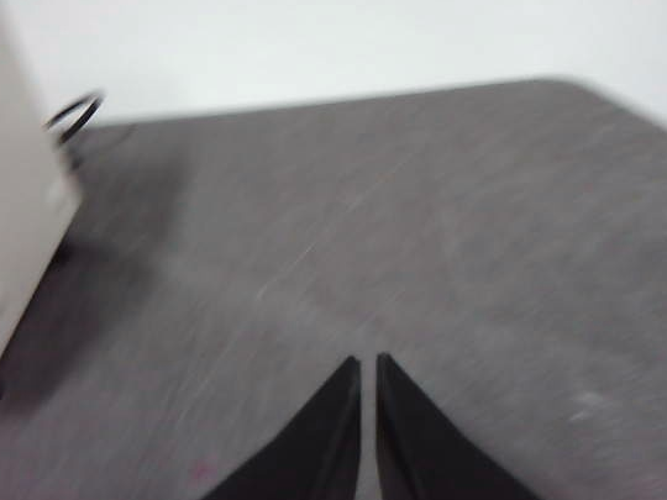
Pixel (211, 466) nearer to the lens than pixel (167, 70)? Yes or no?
yes
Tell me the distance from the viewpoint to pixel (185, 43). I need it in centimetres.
approximately 66 cm
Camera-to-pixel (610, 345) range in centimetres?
approximately 31 cm
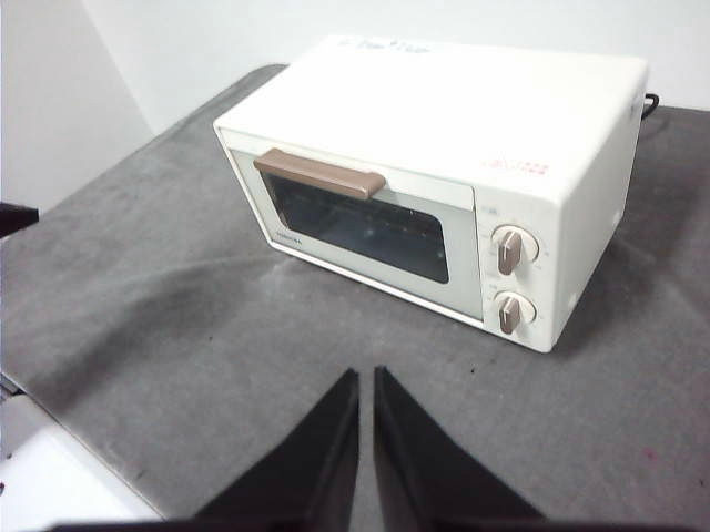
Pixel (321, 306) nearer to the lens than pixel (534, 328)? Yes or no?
no
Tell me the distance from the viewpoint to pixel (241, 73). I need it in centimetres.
approximately 118 cm
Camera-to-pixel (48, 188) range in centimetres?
approximately 140 cm
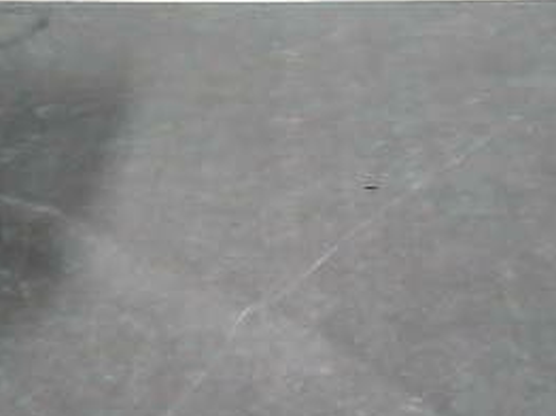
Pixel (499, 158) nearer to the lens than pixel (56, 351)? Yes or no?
no
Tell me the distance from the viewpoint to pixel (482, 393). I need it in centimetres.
approximately 32 cm
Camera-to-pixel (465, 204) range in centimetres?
approximately 44 cm
